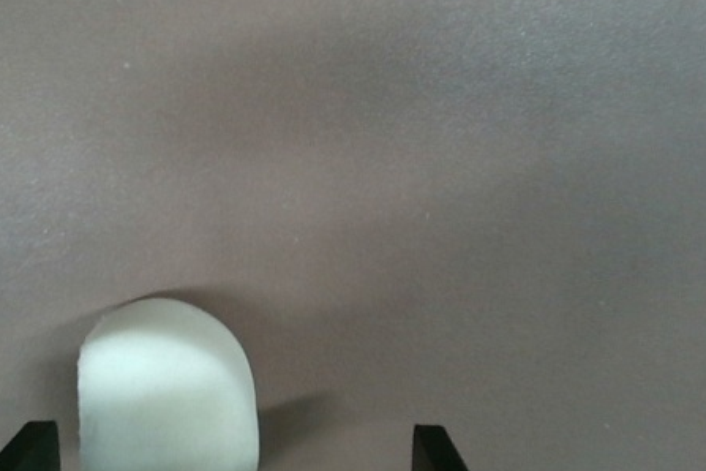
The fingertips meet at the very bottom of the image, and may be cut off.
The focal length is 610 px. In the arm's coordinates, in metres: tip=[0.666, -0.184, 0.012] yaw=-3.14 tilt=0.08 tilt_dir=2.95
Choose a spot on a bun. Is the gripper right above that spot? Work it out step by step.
Bun: pixel (168, 438)
Spot straight below the gripper: (235, 461)
Error right in the picture ≈ -0.016 m
Error up in the picture ≈ 0.015 m
Picture right, in the arm's axes = (cos(yaw), sin(yaw)) = (cos(-3.14), sin(-3.14)) = (-1.000, -0.002)
Picture up, in the arm's axes = (-sin(yaw), cos(yaw)) = (0.002, -1.000)
Move = error right × picture right + error up × picture up = -0.016 × (-1.000, -0.002) + 0.015 × (0.002, -1.000) = (0.016, -0.015) m
Goal = tip + move = (0.666, -0.184) + (0.016, -0.015) = (0.682, -0.199) m
Length of the move = √(0.016² + (-0.015)²) = 0.022 m
Lined up (within 0.02 m)? 0.022 ≥ 0.02, so no
